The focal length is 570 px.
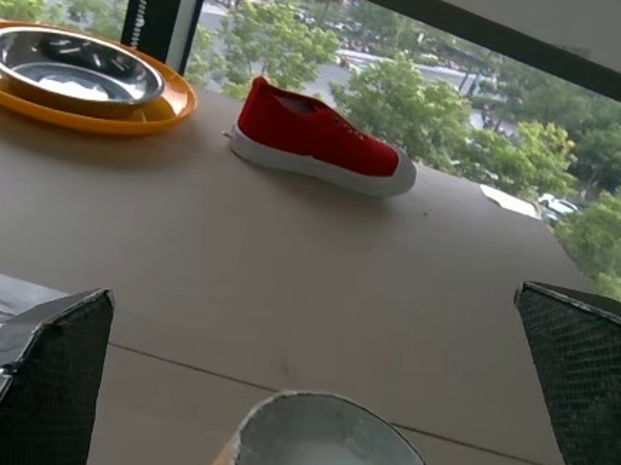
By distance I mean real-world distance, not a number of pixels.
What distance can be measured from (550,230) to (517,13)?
1.079ft

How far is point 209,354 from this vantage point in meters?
0.27

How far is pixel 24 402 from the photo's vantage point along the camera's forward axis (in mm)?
65

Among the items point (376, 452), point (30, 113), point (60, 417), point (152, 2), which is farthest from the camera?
point (152, 2)

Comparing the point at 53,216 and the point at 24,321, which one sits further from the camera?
the point at 53,216

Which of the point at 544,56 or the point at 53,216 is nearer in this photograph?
the point at 53,216

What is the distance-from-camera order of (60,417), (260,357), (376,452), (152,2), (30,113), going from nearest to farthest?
(60,417) → (376,452) → (260,357) → (30,113) → (152,2)

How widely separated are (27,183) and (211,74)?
646mm

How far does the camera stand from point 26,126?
383mm

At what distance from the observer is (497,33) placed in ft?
2.60

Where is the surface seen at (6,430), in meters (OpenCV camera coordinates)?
(-0.035, 0.023, 0.061)

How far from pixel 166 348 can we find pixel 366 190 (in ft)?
0.91

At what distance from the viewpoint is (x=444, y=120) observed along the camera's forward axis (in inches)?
38.70

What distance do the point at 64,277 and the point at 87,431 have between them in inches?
8.14

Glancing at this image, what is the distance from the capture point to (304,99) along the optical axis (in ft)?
1.69

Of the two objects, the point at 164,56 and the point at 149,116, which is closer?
the point at 149,116

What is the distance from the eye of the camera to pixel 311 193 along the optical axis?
45.9 cm

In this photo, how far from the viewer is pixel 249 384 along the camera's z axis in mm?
259

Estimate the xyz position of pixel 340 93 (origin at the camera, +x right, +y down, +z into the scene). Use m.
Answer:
(0.048, -0.231, 0.956)

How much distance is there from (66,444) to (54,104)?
383mm

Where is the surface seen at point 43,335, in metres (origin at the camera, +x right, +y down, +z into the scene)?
(-0.036, 0.014, 0.073)

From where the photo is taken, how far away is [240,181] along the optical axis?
1.418ft

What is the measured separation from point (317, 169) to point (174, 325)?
0.25 m
